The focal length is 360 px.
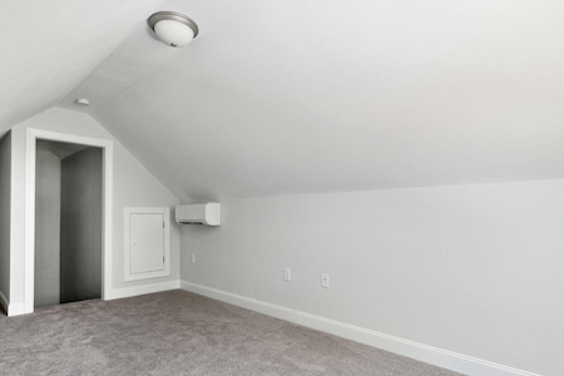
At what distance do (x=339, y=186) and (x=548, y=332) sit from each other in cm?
177

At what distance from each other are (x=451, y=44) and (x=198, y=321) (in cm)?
314

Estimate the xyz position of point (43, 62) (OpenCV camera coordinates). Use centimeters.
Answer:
(-126, -66, 198)

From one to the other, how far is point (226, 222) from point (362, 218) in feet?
6.41

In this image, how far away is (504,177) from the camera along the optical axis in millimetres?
2282

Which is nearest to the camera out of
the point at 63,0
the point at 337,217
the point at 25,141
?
the point at 63,0

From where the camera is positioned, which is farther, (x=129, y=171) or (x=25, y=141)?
(x=129, y=171)

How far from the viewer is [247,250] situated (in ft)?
13.5

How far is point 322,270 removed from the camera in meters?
3.34

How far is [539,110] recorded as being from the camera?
1.87 meters

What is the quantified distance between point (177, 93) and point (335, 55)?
157cm

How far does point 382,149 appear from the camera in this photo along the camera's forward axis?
2573 mm

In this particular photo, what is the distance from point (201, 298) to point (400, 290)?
2.68m

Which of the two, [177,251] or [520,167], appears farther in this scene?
[177,251]

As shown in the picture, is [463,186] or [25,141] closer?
[463,186]

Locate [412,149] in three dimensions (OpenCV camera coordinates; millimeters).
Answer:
(876, -246, 2451)

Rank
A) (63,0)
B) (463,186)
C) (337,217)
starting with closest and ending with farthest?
(63,0) < (463,186) < (337,217)

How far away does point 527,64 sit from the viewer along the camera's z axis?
5.63 ft

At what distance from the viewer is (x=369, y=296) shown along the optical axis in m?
2.95

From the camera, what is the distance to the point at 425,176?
2.60 m

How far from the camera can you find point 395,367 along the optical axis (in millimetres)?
2437

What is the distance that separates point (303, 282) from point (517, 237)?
1.87 metres

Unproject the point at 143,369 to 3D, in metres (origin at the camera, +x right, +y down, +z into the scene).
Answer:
(-0.96, 1.26, 2.41)
